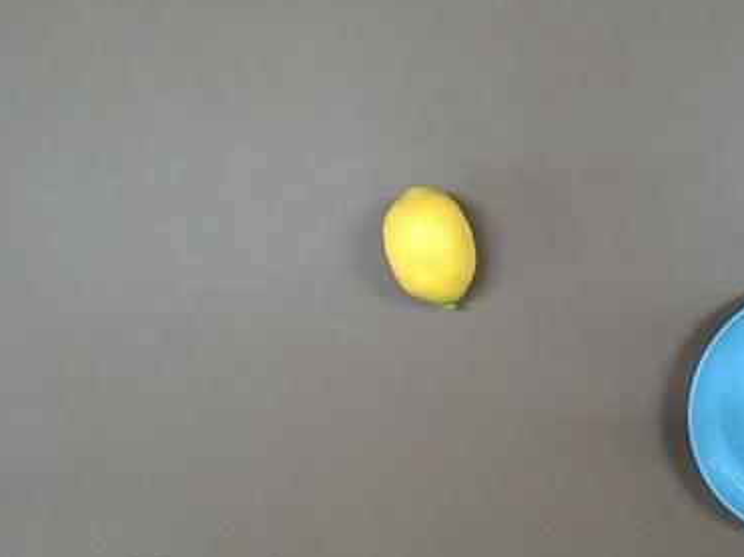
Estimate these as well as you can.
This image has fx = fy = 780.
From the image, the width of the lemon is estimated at 6.3cm.
